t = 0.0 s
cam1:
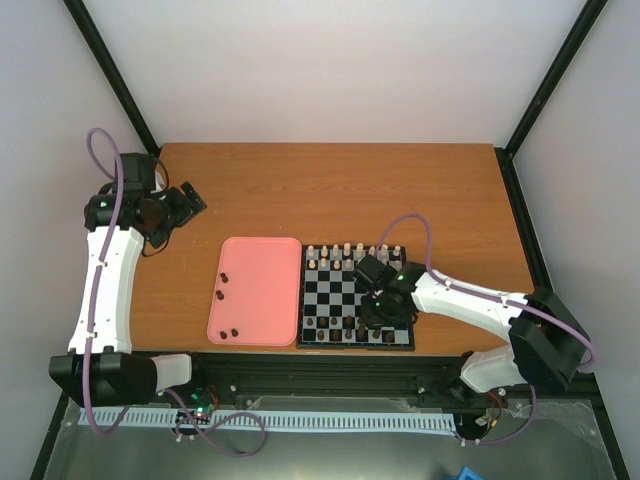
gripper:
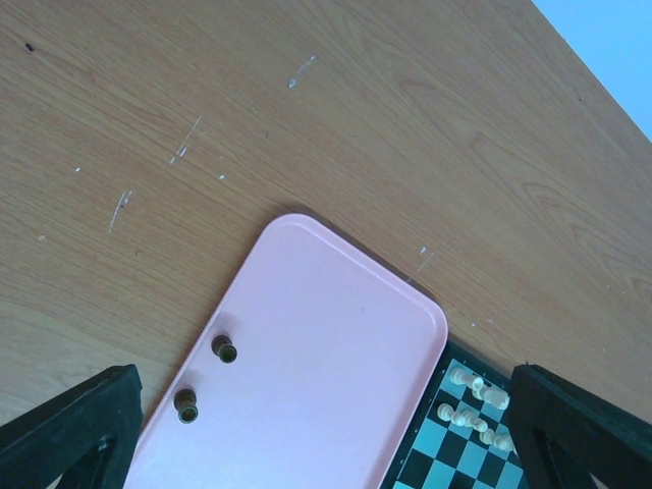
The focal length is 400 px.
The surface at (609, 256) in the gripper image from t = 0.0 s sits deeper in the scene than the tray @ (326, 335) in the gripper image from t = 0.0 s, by 17.0 cm.
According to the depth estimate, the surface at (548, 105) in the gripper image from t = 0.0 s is 48.8 cm from the camera.
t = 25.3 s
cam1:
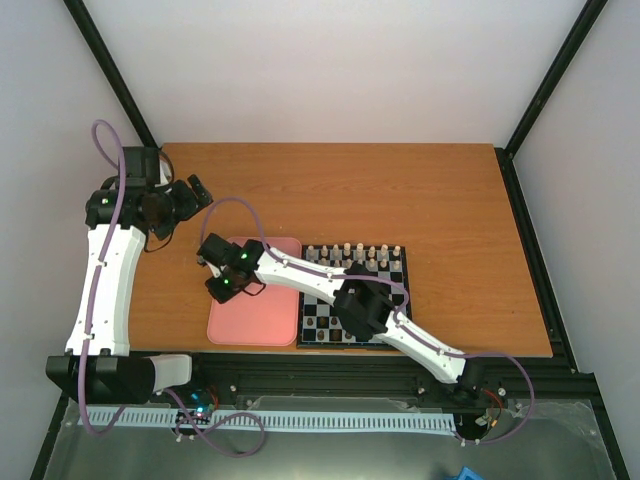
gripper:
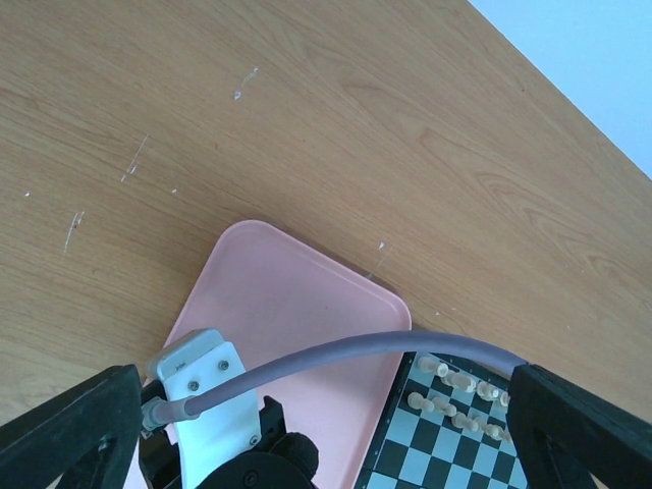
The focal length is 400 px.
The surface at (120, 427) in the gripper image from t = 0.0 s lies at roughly 8.6 cm from the camera.
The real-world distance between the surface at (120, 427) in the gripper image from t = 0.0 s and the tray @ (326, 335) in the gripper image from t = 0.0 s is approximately 28.5 cm.
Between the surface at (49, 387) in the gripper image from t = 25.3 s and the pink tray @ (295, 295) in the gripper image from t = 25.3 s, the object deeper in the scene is the pink tray @ (295, 295) in the gripper image from t = 25.3 s.
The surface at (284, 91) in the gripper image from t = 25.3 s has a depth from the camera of 38.6 cm.
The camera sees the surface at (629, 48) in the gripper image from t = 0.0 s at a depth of 47.4 cm.
